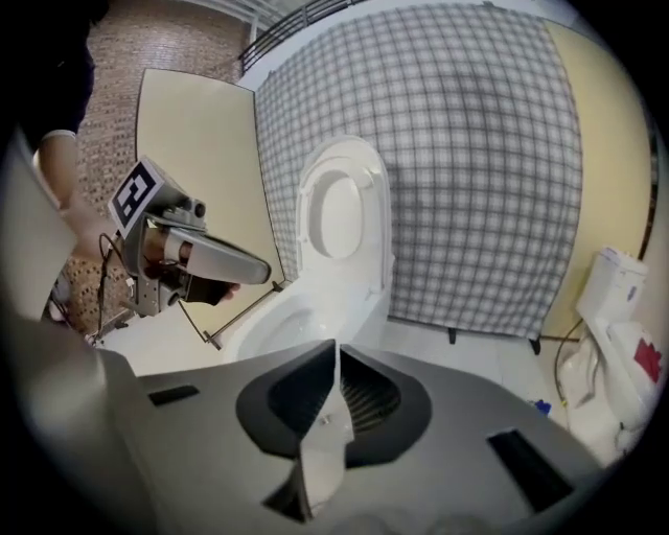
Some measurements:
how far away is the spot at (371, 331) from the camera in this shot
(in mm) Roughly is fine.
503 mm
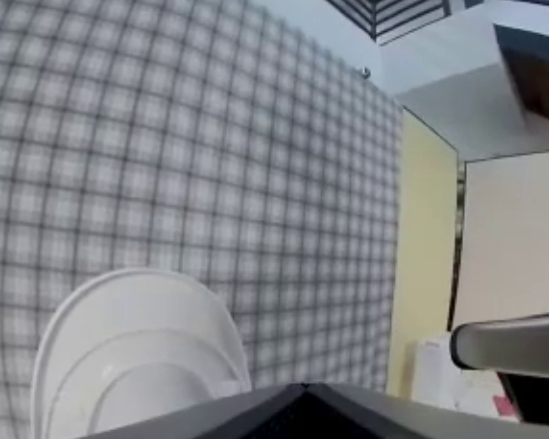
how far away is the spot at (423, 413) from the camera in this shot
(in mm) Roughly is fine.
73 mm
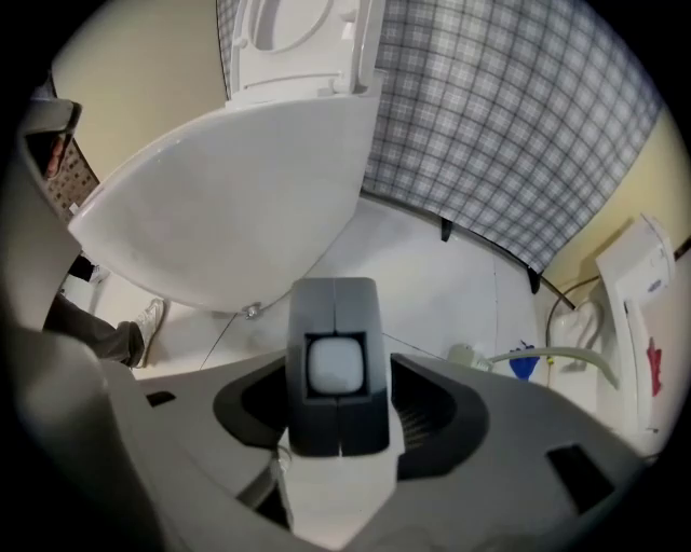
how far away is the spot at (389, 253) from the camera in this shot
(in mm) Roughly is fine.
572 mm
